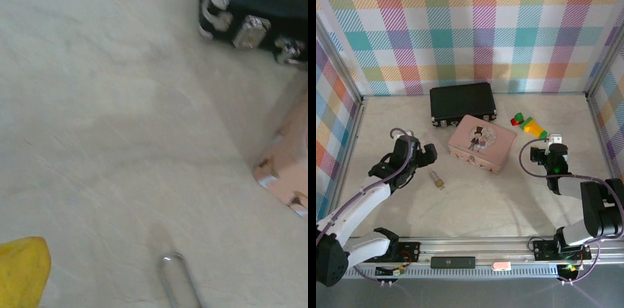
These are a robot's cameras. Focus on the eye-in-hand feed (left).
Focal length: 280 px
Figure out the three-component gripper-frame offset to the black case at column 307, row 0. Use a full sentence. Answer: Reaching the black case at column 307, row 0 means the fingers travel 12.4 cm to the right, 8.0 cm up and 26.0 cm forward.
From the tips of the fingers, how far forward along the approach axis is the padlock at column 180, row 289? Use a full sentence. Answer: Looking down the gripper's axis, the fingertips are behind the padlock at column 180, row 289 by 8.9 cm.
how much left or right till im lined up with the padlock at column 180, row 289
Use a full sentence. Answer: Compared with the fingertips, the padlock at column 180, row 289 sits off to the side by 0.6 cm to the left.
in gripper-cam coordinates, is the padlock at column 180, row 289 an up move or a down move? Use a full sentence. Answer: In this camera frame, the fingers aim at the padlock at column 180, row 289 once they move down.
